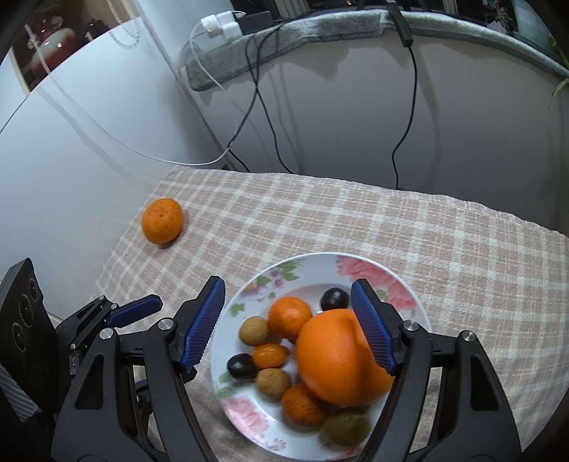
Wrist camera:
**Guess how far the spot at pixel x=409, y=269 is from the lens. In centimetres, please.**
approx. 18.1 cm

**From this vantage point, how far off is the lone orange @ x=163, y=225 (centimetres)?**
approx. 27.7 cm

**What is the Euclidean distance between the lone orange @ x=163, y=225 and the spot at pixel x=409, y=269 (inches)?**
approx. 12.2 in

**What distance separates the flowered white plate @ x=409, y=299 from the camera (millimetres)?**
approx. 139 mm

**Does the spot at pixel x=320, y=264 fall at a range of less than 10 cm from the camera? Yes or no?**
no

